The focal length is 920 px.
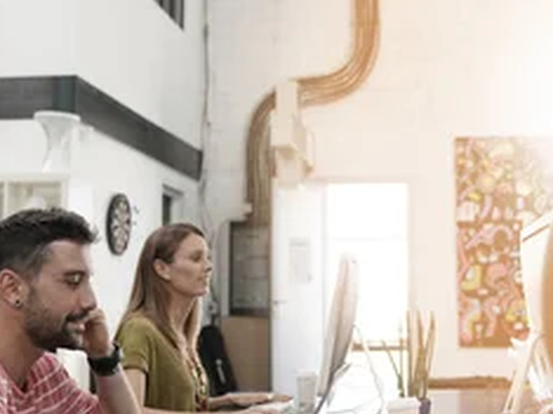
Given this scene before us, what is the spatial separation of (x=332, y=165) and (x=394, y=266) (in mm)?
996

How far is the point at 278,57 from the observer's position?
7418 millimetres

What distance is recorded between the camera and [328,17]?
24.2ft

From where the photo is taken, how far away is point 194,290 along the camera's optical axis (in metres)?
2.68

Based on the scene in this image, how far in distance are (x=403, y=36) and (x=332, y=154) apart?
1102mm

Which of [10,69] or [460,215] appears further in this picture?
[460,215]

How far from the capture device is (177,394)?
2.57 m

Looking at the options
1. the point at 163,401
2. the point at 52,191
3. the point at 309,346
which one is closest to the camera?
the point at 163,401

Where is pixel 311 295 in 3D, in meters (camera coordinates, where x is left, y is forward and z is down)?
(-0.27, 6.75, 0.65)

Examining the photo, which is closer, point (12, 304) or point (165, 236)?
point (12, 304)

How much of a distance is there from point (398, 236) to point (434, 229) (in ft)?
1.98

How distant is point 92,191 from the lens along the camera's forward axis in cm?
554

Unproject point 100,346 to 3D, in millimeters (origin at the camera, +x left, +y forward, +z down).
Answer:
(338, 1838, 273)

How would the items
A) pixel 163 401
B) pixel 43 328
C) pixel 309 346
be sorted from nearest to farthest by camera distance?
pixel 43 328
pixel 163 401
pixel 309 346

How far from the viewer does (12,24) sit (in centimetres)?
561

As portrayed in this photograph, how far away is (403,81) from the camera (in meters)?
7.16

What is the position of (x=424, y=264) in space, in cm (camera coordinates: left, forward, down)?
(-114, 693, 44)

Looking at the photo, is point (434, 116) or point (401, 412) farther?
point (434, 116)

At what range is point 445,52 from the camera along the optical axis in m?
7.14

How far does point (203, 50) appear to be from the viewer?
24.9 feet

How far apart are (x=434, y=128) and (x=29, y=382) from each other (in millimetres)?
5662

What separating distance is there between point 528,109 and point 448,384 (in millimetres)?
2199

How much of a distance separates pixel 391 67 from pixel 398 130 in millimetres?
517
